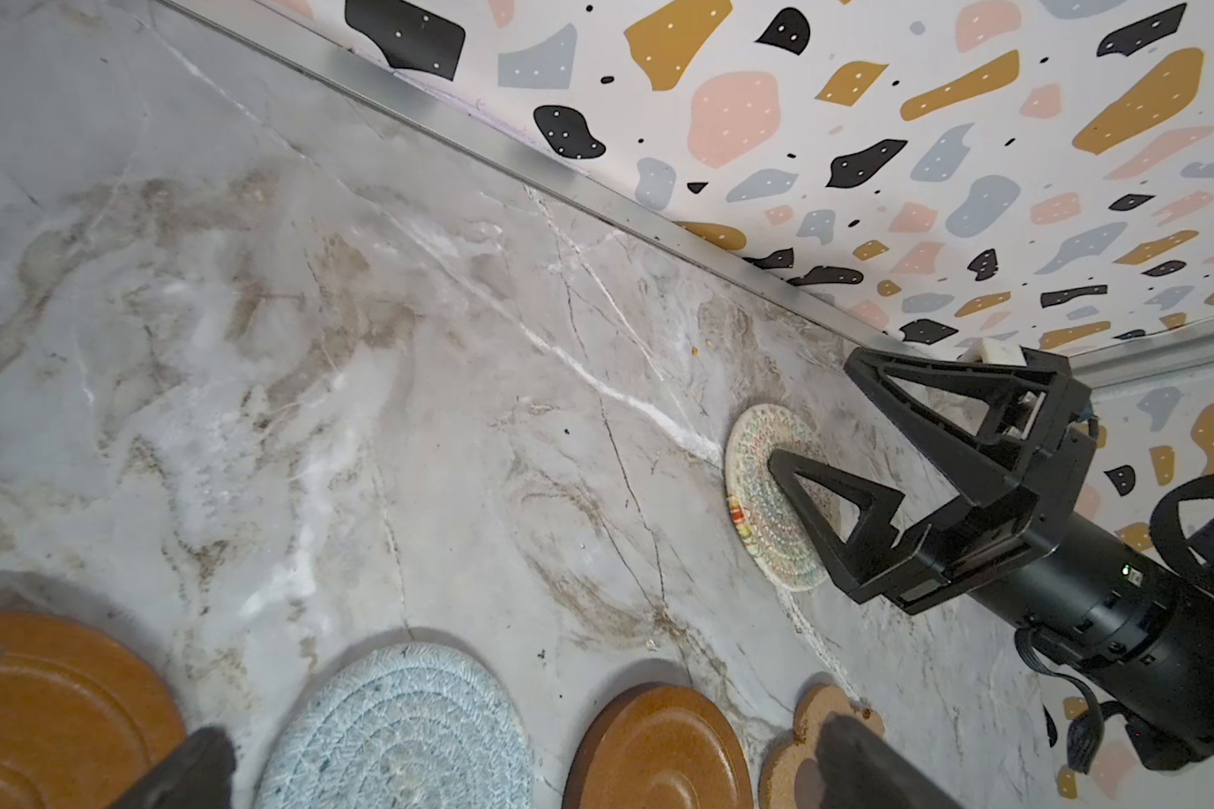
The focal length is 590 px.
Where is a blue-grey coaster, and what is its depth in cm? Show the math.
Position in the image: (393, 801)
Opposite edges: (260, 783), (531, 783)
Span in the image = 531 - 260 = 271 px
Actual span ≈ 10.1 cm
Distance = focal length × actual span / span in the image = 590 × 10.1 / 271 = 22.0 cm
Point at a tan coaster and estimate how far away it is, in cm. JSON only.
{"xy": [793, 786], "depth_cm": 31.5}
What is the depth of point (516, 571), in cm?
25.8
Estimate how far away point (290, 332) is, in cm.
22.6
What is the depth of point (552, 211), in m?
0.315
